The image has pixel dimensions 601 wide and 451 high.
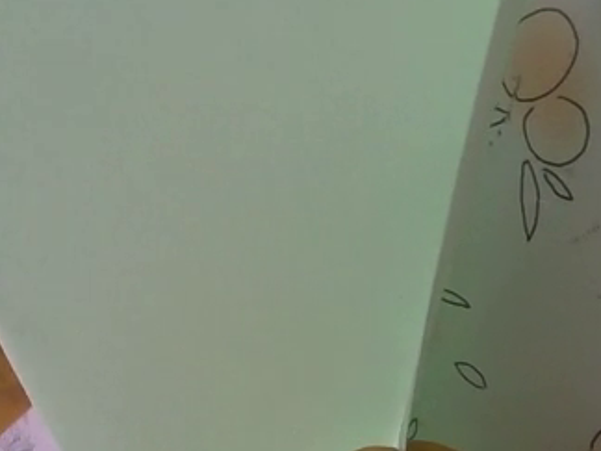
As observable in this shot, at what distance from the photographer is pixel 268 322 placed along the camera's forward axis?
99 millimetres

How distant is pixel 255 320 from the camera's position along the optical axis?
0.323 feet

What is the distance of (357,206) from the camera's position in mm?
93

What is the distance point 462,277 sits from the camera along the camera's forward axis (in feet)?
0.34

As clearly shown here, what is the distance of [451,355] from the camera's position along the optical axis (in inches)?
4.18

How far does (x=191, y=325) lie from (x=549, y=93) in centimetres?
5.5

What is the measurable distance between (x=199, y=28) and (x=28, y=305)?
4.3 cm

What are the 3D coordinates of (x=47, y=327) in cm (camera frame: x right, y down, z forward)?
(-3.3, 1.3, 10.0)

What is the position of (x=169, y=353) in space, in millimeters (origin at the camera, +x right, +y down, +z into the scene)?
(-17, 17, 100)

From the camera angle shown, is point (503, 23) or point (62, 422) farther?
point (62, 422)

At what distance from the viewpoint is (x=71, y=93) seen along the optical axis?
0.282ft

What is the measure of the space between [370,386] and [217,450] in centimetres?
2.4

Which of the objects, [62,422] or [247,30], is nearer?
[247,30]

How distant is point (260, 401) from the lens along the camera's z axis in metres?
0.10

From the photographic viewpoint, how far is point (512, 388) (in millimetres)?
97

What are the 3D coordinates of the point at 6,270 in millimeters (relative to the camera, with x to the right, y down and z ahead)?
(-37, 6, 97)

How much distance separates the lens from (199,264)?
0.311 feet

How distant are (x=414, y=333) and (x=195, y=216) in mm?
34
